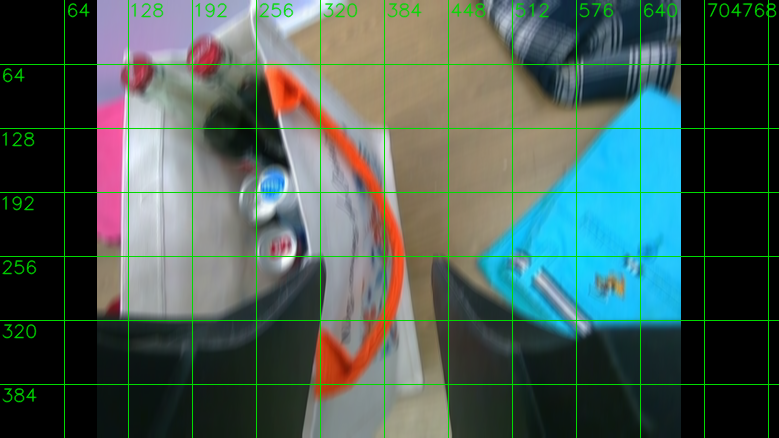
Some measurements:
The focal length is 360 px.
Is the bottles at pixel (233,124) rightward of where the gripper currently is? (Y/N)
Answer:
N
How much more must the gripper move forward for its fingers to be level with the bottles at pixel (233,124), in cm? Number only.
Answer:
20.4
